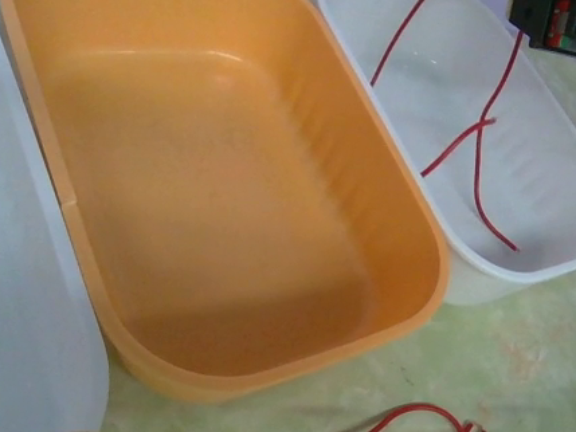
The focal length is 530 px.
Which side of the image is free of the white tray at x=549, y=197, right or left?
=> left
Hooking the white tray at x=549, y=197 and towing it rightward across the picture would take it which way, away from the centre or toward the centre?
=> away from the centre
